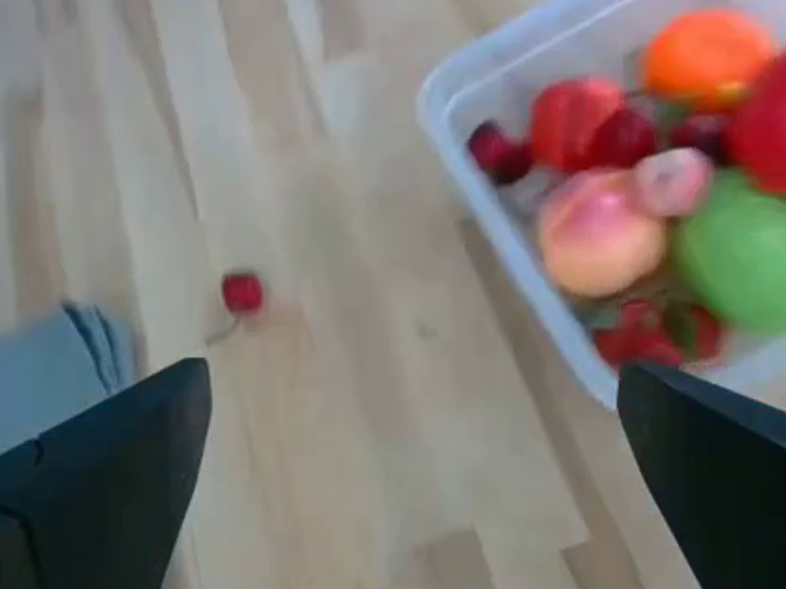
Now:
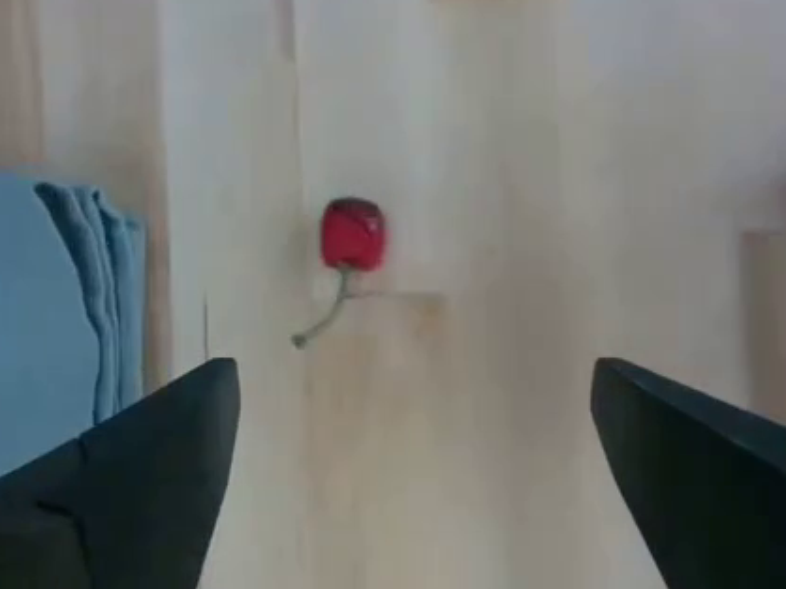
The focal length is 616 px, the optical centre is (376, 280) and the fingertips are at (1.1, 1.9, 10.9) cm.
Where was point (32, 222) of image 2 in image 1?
[61, 334]
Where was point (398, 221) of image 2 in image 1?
[268, 278]
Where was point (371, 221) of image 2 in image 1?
[251, 280]
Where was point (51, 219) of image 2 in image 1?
[72, 323]
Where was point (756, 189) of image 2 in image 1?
[445, 202]
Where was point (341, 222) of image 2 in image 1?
[234, 284]
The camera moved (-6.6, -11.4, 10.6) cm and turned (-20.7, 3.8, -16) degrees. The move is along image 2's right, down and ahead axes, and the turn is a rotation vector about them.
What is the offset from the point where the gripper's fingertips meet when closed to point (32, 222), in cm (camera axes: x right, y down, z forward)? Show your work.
In image 1: (61, 334)
Lens distortion: small
Without the rotation = (61, 334) rotated by (20.7, -3.8, 16) degrees = (16, 1)
Parallax in y = 1 - 222 = -221 px
Pixels from centre = 1 - 280 = -279 px
Depth = (focal length · move down - pixels from centre · move ahead) / parallax = (616 · (-11.4) - (-279) · 10.6) / (-221) = (-7022.4 - (-2957.4)) / (-221) = -4065 / (-221) = 18.4 cm
Right of the camera = (x - centre x) · depth / focal length = (32 - 376) · 18.4 / 616 = -10.3 cm
Down from the camera = (y - centre y) · depth / focal length = (222 - 280) · 18.4 / 616 = -1.7 cm
Offset = (right, down, depth) - fingertips = (-10.3, -1.7, 18.4) - (1.1, 1.9, 10.9) = (-11.4, -3.6, 7.5) cm
If I closed now, would that point be between the fingertips? no
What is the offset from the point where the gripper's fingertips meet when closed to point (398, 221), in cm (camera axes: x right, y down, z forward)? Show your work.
In image 1: (268, 278)
Lens distortion: small
Without the rotation = (268, 278) rotated by (20.7, -3.8, 16) degrees = (253, 6)
Parallax in y = 6 - 221 = -215 px
Pixels from centre = 6 - 280 = -274 px
Depth = (focal length · move down - pixels from centre · move ahead) / parallax = (616 · (-11.4) - (-274) · 10.6) / (-215) = (-7022.4 - (-2904.4)) / (-215) = -4118 / (-215) = 19.2 cm
Right of the camera = (x - centre x) · depth / focal length = (398 - 376) · 19.2 / 616 = 0.7 cm
Down from the camera = (y - centre y) · depth / focal length = (221 - 280) · 19.2 / 616 = -1.8 cm
Offset = (right, down, depth) - fingertips = (0.7, -1.8, 19.2) - (1.1, 1.9, 10.9) = (-0.4, -3.7, 8.3) cm
If I closed now, would that point be between the fingertips? no
